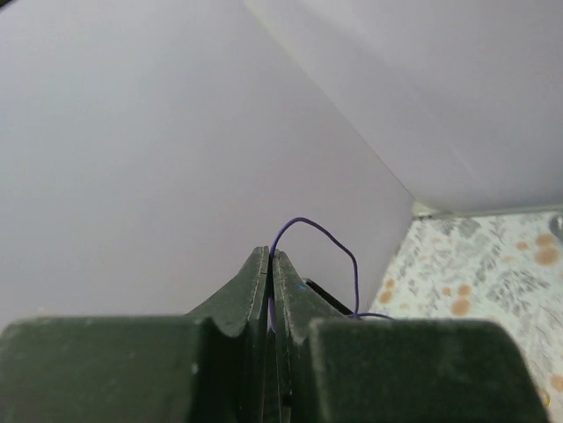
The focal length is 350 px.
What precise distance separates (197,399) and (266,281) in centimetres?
7.5

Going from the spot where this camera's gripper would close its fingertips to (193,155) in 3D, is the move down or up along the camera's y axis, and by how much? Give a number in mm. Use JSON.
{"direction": "up", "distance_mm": 138}

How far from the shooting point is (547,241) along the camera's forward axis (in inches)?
25.96

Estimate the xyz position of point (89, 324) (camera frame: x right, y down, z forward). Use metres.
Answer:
(-0.018, 0.011, 0.033)

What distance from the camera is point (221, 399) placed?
0.040m

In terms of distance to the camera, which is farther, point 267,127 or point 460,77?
point 267,127

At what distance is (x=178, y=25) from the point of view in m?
0.706

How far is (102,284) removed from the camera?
0.603 m

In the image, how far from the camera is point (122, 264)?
0.622 m

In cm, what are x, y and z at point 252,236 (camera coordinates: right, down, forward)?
(-4.9, 4.7, 75.1)

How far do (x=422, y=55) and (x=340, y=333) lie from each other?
71.6 centimetres

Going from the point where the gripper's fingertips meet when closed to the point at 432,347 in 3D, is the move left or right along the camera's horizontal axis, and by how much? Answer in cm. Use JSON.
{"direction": "right", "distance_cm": 1.6}

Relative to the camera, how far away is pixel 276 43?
827 mm

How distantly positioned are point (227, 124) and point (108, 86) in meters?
0.237

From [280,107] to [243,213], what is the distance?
269mm

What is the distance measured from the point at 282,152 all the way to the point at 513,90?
1.486 ft

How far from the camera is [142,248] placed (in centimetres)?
64.0

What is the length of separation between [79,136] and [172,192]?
0.616 feet

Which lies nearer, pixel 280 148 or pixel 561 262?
pixel 561 262

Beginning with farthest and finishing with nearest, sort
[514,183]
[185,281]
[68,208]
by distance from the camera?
[514,183] > [185,281] > [68,208]

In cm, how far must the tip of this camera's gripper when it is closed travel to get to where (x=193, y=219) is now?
56.5

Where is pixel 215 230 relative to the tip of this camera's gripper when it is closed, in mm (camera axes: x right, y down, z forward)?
(-119, 14, 562)

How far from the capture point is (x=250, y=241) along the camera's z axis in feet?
2.453

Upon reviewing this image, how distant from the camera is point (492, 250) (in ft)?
2.422

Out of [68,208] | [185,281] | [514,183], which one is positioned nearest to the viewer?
[68,208]

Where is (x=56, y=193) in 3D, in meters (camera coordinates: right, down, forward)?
(-0.370, -0.036, 0.581)

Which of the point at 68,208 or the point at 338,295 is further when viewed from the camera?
the point at 338,295
